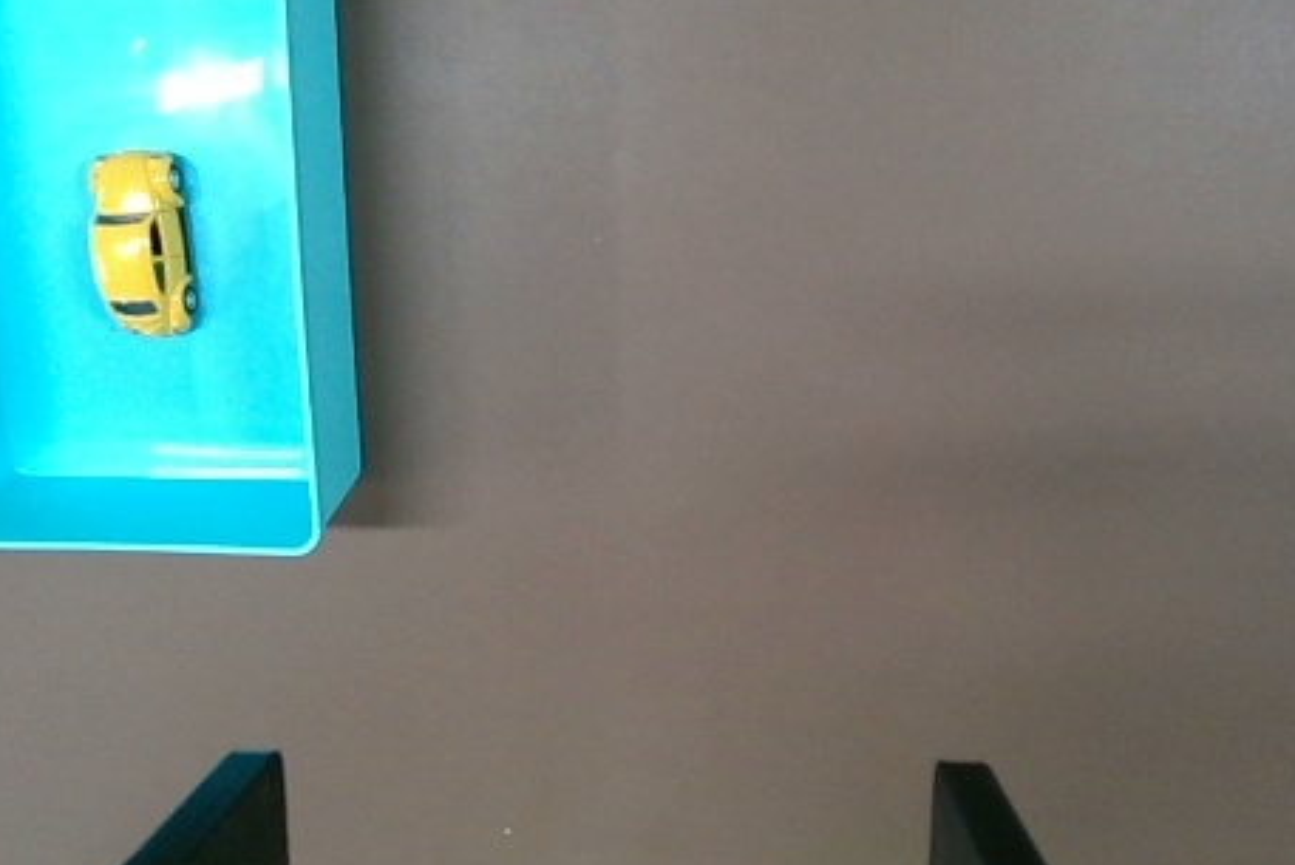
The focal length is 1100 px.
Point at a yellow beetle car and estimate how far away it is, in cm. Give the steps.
Position in the image: (140, 225)
Edge pixels: (128, 151), (151, 337)
Span in the image = sqrt((151 - 128)^2 + (337 - 151)^2) = 187 px
Physical span: about 10.4 cm
Distance from the camera = focal length * physical span / span in the image = 1100 * 10.4 / 187 = 61.2 cm
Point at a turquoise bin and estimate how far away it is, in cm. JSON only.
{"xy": [1, 43], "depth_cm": 62.0}
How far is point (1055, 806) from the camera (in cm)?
70.5
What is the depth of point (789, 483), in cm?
66.2
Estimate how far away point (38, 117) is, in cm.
62.9
